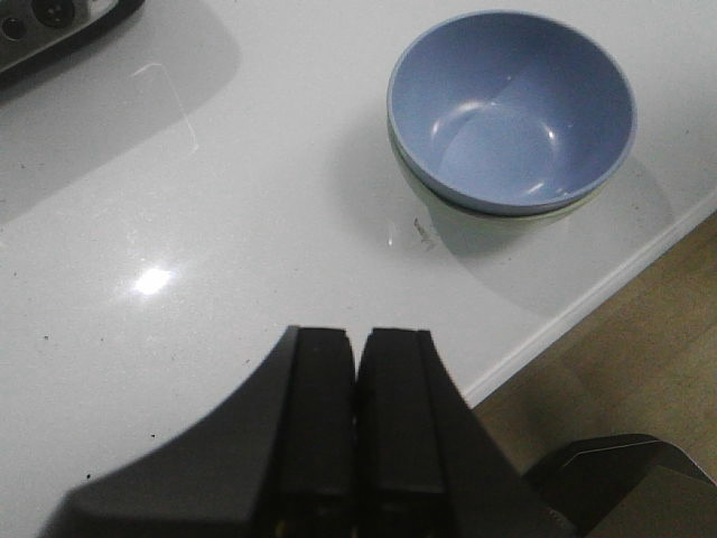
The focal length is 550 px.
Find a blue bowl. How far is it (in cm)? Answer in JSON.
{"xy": [511, 111], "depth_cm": 36.3}
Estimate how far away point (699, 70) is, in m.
0.394
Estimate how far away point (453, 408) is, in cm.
8.9
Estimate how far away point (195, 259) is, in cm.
35.0
